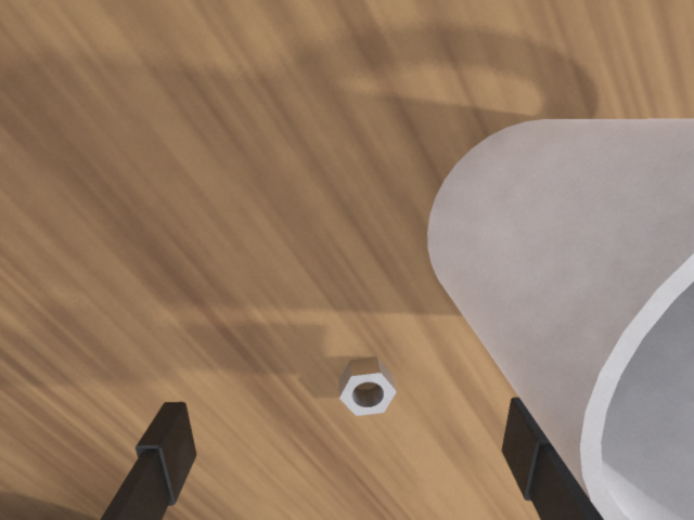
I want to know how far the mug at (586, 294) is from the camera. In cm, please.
5.3 centimetres
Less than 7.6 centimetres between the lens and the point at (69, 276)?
No
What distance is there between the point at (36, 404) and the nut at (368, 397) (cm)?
13.4 centimetres
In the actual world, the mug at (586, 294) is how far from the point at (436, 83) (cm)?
8.4 centimetres
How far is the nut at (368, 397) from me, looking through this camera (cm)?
14.9 centimetres
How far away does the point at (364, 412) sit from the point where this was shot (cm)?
14.4 centimetres
